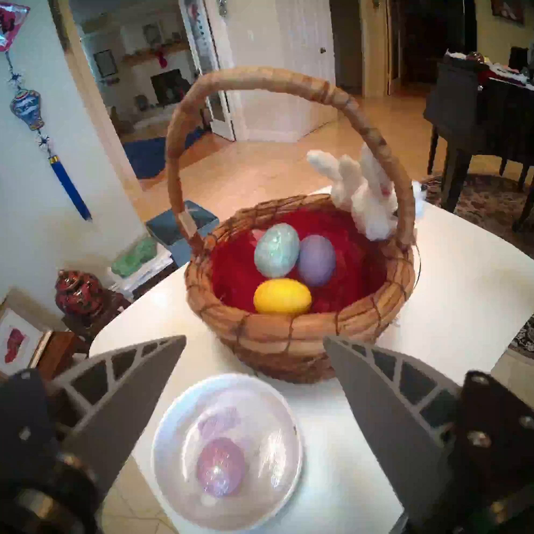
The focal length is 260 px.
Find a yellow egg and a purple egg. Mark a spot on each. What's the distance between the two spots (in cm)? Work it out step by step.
Yellow egg: at (282, 296), depth: about 23.1 cm
Purple egg: at (316, 259), depth: about 24.6 cm
Offset in the image plane: about 4.8 cm
Depth offset = 24.6 - 23.1 = 1.5 cm
Total distance = sqrt(offset in the image plane^2 + depth offset^2) = sqrt(4.8^2 + 1.5^2) = 5.0 cm
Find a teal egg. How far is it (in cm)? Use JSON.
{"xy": [277, 250], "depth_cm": 23.7}
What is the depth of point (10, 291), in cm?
100.3
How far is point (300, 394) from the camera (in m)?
0.28
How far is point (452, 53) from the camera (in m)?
0.92
